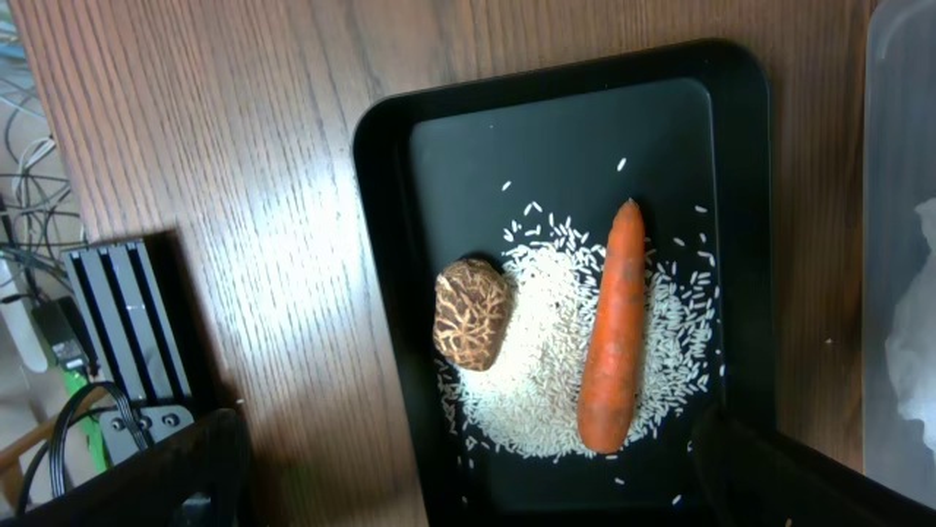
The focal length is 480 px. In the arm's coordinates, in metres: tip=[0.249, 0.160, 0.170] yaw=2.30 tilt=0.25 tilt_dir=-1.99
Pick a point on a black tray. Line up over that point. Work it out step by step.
Black tray: pixel (664, 107)
Where the gripper would land: (502, 255)
Error right in the image ≈ 0.080 m
Error up in the image ≈ 0.079 m
Image right, in the arm's axes = (cos(yaw), sin(yaw)) = (cos(2.30), sin(2.30)) = (-0.666, 0.746)
Image up, in the arm's axes = (-sin(yaw), cos(yaw)) = (-0.746, -0.666)
Move = error right × image right + error up × image up = 0.080 × (-0.666, 0.746) + 0.079 × (-0.746, -0.666) = (-0.112, 0.007) m
Goal = tip + move = (0.249, 0.160) + (-0.112, 0.007) = (0.137, 0.167) m
Distance to move = √((-0.112)² + 0.007²) = 0.112 m
Lined up already (within 0.02 m)? 0.112 ≥ 0.02, so no
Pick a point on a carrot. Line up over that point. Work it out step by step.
Carrot: pixel (609, 378)
Where the gripper would land: (502, 255)
Error right in the image ≈ 0.059 m
Error up in the image ≈ -0.059 m
Image right, in the arm's axes = (cos(yaw), sin(yaw)) = (cos(2.30), sin(2.30)) = (-0.666, 0.746)
Image up, in the arm's axes = (-sin(yaw), cos(yaw)) = (-0.746, -0.666)
Move = error right × image right + error up × image up = 0.059 × (-0.666, 0.746) + (-0.059) × (-0.746, -0.666) = (0.005, 0.083) m
Goal = tip + move = (0.249, 0.160) + (0.005, 0.083) = (0.254, 0.243) m
Distance to move = √(0.005² + 0.083²) = 0.083 m
Lined up already (within 0.02 m)? 0.083 ≥ 0.02, so no
